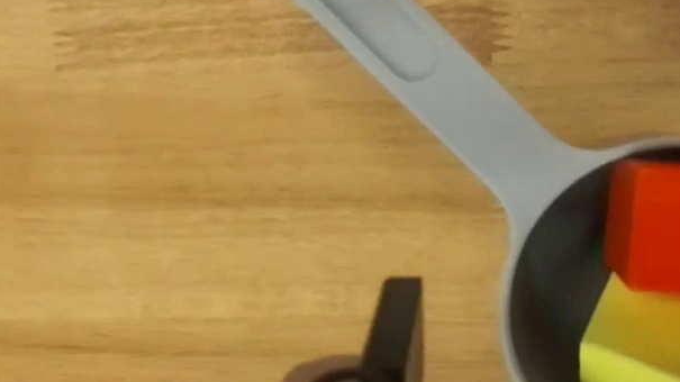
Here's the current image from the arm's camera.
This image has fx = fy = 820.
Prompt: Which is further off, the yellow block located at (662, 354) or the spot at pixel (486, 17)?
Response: the spot at pixel (486, 17)

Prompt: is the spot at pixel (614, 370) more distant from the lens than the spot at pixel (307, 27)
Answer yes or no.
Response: no

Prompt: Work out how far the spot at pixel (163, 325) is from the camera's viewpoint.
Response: 276 millimeters

